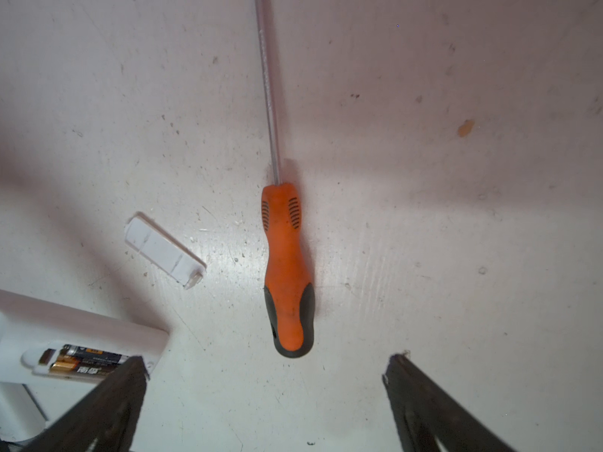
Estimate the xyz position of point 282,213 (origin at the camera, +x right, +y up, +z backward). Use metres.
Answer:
(-0.011, 0.006, -0.135)

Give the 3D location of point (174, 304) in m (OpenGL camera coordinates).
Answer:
(-0.099, -0.057, -0.185)

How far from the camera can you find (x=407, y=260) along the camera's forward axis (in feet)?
0.533

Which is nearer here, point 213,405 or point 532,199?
point 532,199

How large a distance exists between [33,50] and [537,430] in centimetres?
39.9

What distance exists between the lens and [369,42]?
4.96 inches

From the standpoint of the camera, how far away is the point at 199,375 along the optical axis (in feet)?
0.685

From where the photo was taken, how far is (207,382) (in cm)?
21.1

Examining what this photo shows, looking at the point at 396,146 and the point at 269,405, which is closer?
the point at 396,146

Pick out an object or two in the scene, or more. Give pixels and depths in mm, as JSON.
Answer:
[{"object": "remote", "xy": [35, 332], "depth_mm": 127}]

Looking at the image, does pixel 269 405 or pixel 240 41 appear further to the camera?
pixel 269 405

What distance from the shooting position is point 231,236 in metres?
0.163

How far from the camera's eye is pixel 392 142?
141 millimetres

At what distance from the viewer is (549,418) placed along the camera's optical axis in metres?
0.195

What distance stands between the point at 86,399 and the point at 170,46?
15.1cm

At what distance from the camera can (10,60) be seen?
131mm

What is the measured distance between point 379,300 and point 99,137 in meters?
0.205

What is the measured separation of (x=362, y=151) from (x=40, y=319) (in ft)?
0.679
